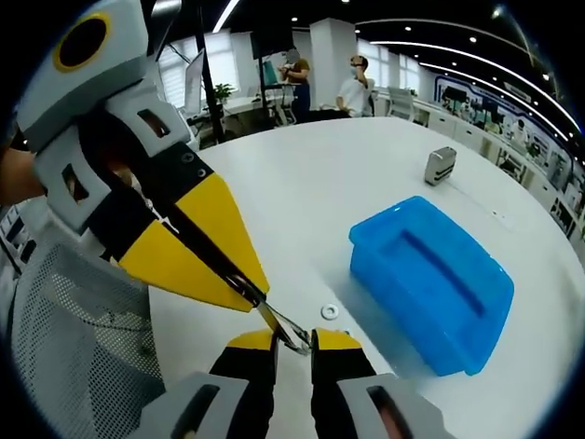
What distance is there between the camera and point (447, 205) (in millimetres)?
271

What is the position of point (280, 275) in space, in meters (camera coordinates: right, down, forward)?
(-0.012, 0.058, 0.197)

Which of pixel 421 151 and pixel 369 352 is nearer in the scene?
pixel 369 352

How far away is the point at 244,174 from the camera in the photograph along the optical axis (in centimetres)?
37.9

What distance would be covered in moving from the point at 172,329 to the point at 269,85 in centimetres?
180.0

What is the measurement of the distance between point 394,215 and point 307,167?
0.23m

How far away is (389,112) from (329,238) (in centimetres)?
279.2

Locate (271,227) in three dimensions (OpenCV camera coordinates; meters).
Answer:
(-0.027, 0.011, 0.253)

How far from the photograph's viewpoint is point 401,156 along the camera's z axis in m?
0.43

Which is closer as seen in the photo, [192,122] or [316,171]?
[316,171]

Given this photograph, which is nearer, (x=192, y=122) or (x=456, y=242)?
(x=456, y=242)

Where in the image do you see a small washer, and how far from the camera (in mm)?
[328, 312], 162 mm

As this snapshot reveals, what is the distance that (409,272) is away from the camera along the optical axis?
0.593ft

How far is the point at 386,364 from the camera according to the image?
117 millimetres

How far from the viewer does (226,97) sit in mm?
2315

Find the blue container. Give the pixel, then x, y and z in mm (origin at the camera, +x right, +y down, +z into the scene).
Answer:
(431, 285), at (150, 68, 164)

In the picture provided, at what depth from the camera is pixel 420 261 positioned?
0.620 feet

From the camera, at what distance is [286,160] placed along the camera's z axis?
41.4cm

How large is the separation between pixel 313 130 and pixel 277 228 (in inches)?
18.81
